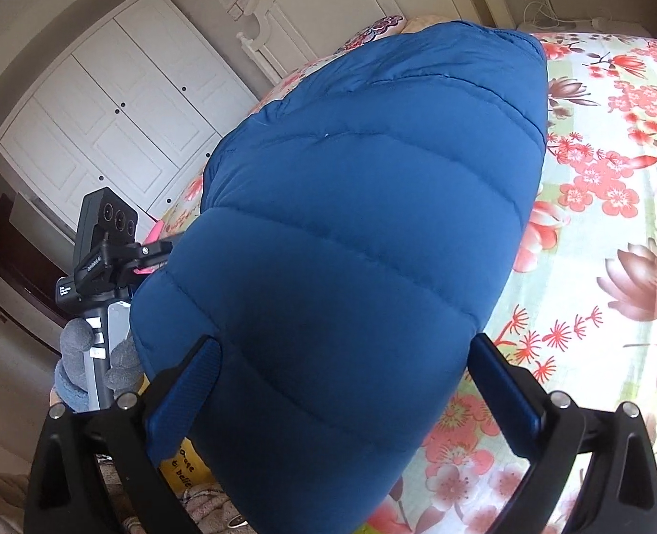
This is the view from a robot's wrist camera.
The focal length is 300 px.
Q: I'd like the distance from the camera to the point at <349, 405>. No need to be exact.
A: ~10 centimetres
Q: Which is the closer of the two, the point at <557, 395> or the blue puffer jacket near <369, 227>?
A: the point at <557, 395>
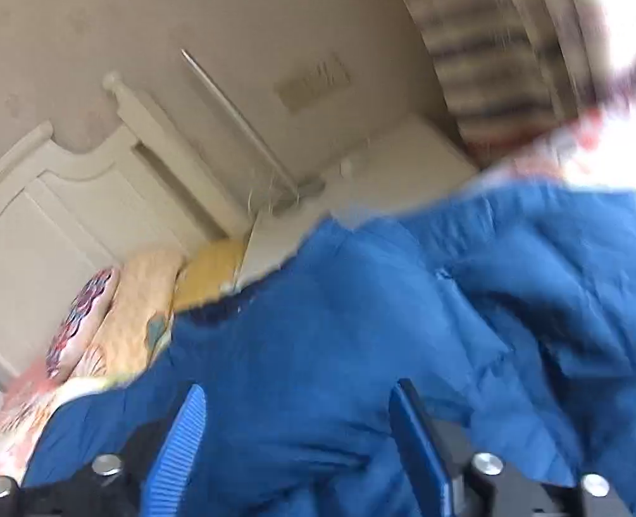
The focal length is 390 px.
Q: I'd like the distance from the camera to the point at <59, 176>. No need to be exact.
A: ~95 centimetres
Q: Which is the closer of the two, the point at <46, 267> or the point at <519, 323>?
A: the point at <519, 323>
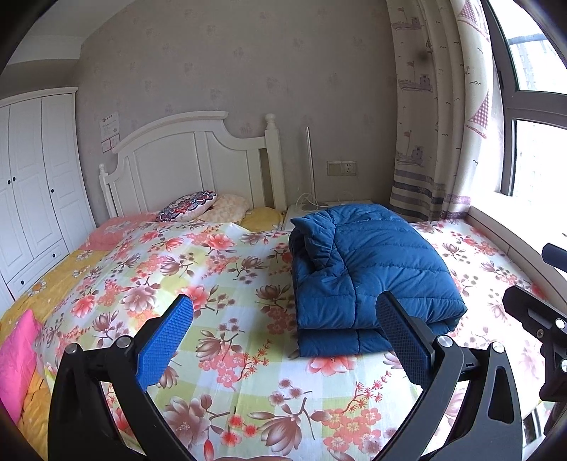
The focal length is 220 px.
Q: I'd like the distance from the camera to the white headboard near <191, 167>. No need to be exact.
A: ~123 centimetres
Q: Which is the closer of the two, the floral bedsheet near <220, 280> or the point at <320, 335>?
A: the point at <320, 335>
